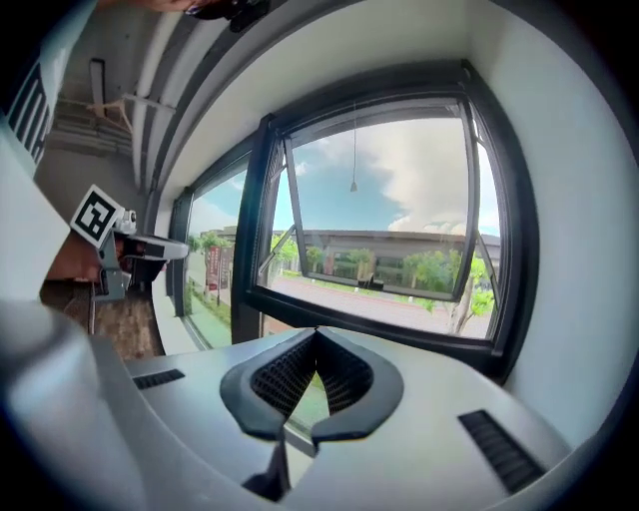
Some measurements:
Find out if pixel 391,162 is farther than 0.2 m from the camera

yes

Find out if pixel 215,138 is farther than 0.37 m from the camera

yes

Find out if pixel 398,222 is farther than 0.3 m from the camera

yes

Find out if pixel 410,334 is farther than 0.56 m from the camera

no

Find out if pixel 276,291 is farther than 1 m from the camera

no

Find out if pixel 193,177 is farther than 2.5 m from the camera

no

